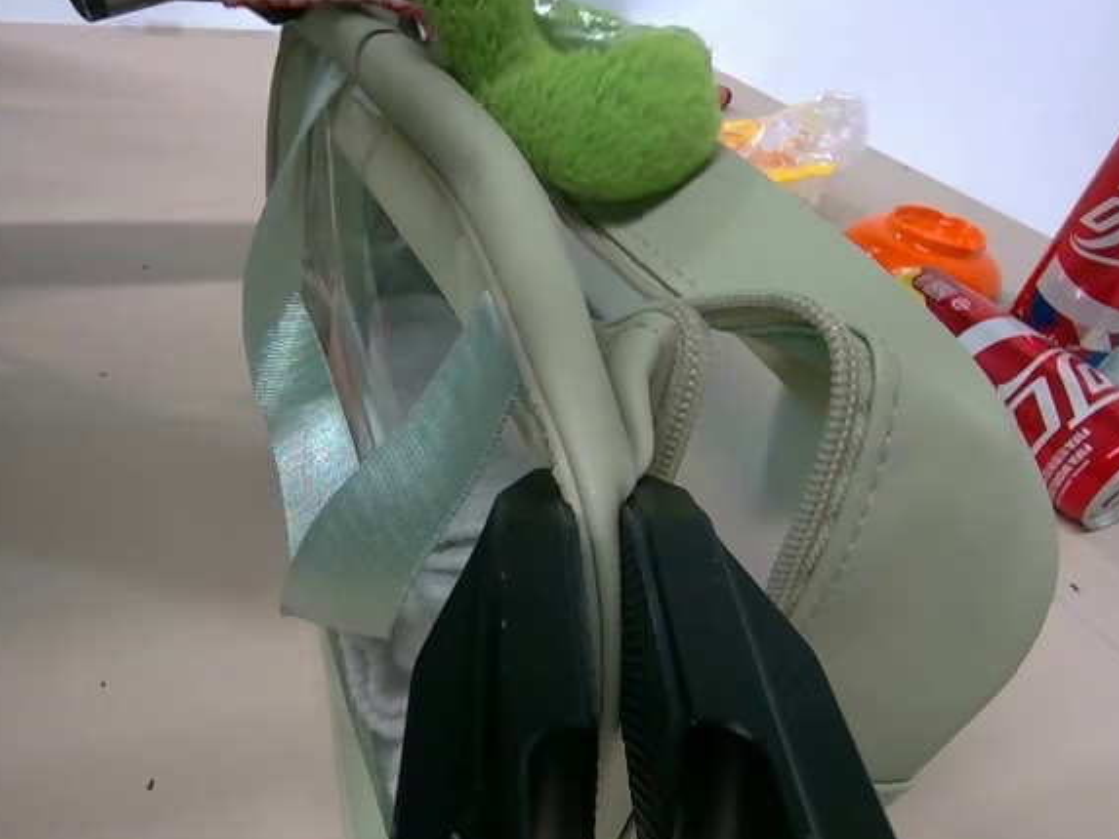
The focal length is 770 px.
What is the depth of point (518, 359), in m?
0.097
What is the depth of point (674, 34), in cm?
14.9
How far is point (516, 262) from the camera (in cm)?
10.2
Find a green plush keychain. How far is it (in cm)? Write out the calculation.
Location: (616, 121)
Endpoints: (422, 5), (709, 155)
Span in the image = √((709 - 422)² + (155 - 5)²) = 324 px
Actual span ≈ 6.0 cm
Distance from the camera = focal length × actual span / span in the image = 770 × 6.0 / 324 = 14.3 cm
